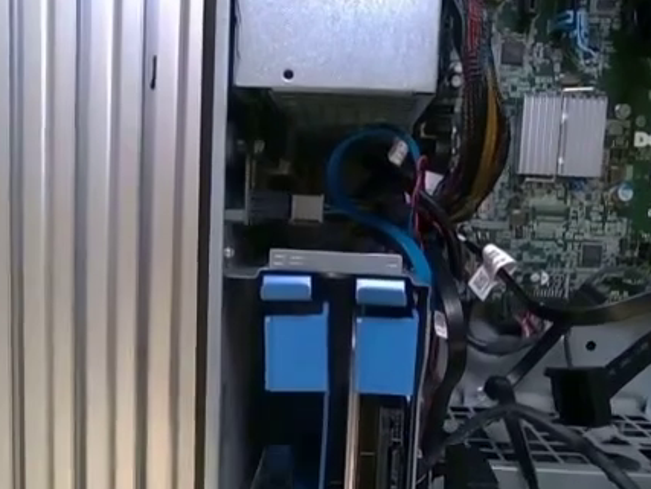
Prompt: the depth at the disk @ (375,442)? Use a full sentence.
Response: In camera coordinates, the disk @ (375,442) has a depth of 20.7 cm.

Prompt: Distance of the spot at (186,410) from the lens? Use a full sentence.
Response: The estimated depth of the spot at (186,410) from the camera is 36.3 cm.

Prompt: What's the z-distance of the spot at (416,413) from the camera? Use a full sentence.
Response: The z-distance from the camera to the spot at (416,413) is 21.1 cm.

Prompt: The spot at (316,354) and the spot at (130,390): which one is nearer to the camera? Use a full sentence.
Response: Weighing the spot at (316,354) against the spot at (130,390) for camera distance, the nearer is the spot at (316,354).

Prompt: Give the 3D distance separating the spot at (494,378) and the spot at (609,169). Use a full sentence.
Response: Measured in 3D, the distance from the spot at (494,378) to the spot at (609,169) is 12.9 cm.

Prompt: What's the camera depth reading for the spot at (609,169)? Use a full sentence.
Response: Measured from the camera, the spot at (609,169) is 32.8 cm away.

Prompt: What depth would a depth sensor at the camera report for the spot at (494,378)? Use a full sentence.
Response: Along the camera's viewing axis, the spot at (494,378) is 33.2 cm out.

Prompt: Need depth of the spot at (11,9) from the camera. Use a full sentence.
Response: Along the camera's viewing axis, the spot at (11,9) is 35.6 cm out.

